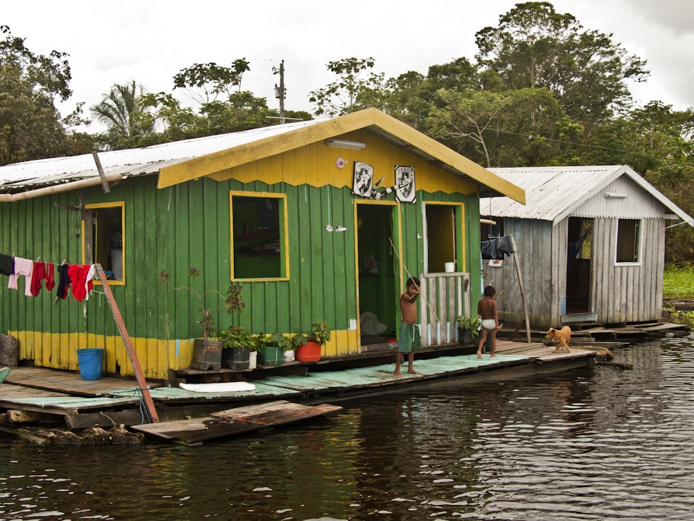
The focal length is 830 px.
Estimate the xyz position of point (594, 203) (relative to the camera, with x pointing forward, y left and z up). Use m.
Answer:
(19.33, -5.80, 1.34)

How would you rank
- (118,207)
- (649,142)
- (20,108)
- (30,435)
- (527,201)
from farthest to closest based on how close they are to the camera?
(649,142) > (20,108) > (527,201) > (118,207) > (30,435)

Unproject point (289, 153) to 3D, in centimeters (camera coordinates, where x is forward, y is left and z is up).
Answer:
(1221, 86, 158)

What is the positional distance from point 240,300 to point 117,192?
7.72ft

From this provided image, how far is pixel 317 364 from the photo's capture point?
12312 millimetres

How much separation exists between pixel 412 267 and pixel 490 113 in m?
24.3

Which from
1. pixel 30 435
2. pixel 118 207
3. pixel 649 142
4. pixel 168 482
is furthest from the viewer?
pixel 649 142

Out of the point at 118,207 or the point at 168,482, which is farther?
the point at 118,207

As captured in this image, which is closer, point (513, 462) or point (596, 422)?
point (513, 462)

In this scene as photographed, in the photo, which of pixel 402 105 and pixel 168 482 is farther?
pixel 402 105

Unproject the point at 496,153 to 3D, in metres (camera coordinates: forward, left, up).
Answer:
(37.66, -6.83, 4.86)

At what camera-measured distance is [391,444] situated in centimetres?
930

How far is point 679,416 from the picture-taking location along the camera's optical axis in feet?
35.4

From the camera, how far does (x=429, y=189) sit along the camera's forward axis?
14148 mm

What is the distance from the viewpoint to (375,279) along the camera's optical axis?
15.1 meters

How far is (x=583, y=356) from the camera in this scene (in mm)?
15164

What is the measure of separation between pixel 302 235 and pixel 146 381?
3140 mm

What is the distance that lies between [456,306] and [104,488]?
8.19 meters

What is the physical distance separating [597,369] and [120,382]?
28.6 feet

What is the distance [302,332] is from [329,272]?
106cm

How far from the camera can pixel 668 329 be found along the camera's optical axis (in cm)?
2045

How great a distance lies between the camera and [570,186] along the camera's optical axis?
19484 millimetres

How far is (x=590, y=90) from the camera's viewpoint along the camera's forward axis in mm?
43000
